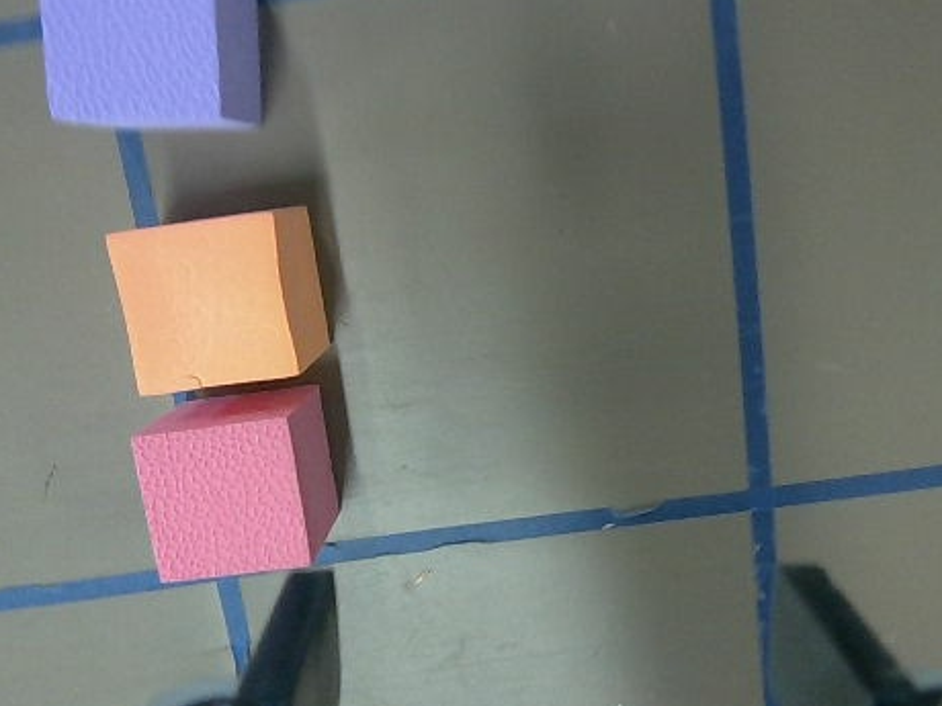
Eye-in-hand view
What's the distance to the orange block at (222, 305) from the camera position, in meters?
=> 0.347 m.
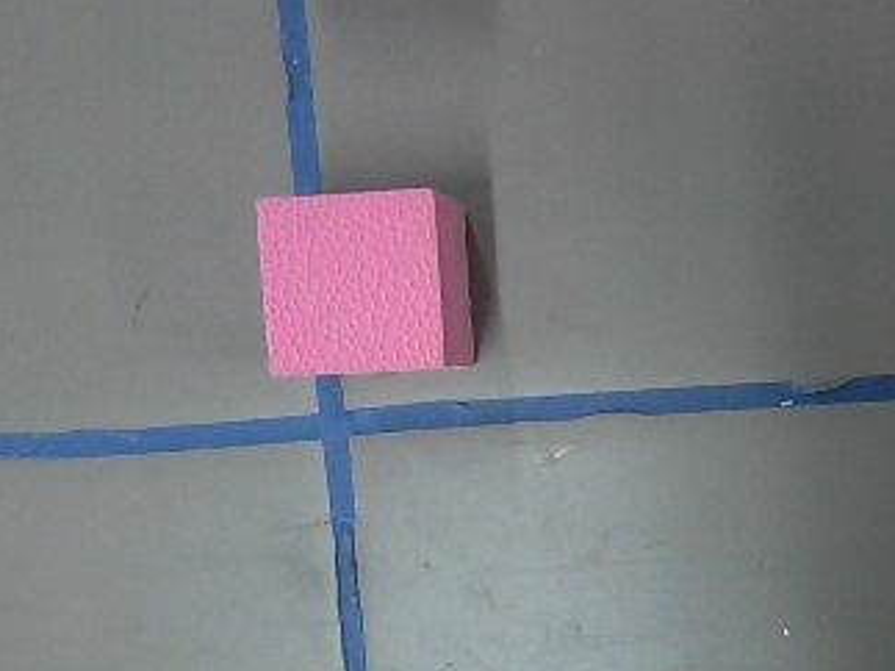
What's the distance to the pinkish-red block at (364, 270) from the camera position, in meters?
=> 0.431 m.
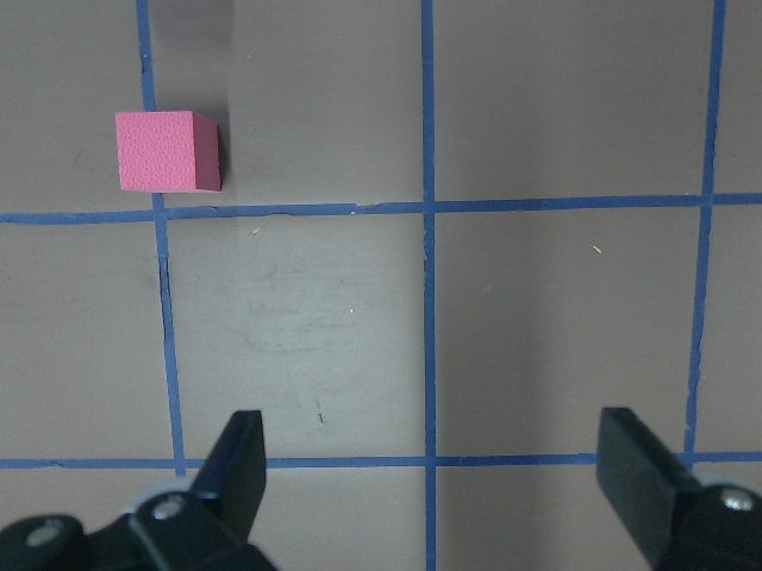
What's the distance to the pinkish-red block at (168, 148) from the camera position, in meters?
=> 0.430 m.
